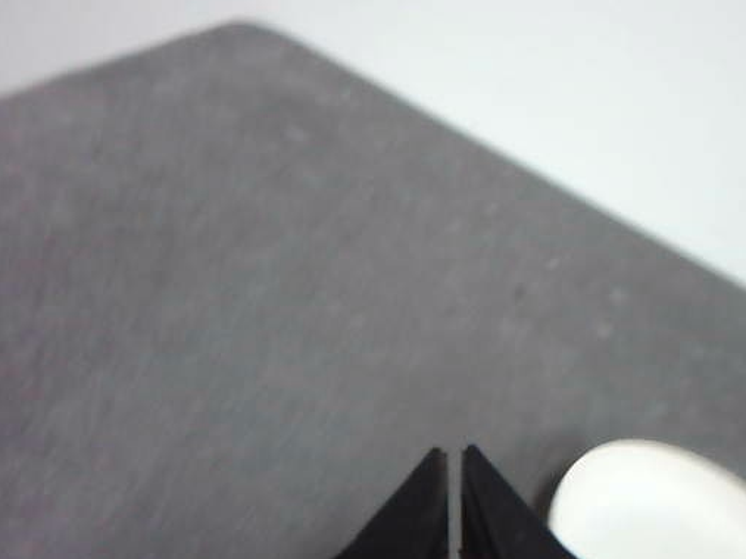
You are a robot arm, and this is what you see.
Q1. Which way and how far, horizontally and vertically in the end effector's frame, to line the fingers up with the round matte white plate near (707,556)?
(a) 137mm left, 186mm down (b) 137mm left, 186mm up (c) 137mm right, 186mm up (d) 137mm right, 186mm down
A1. d

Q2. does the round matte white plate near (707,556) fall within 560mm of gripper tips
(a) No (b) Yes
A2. b

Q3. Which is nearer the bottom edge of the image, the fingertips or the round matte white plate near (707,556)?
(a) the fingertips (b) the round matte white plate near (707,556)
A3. b

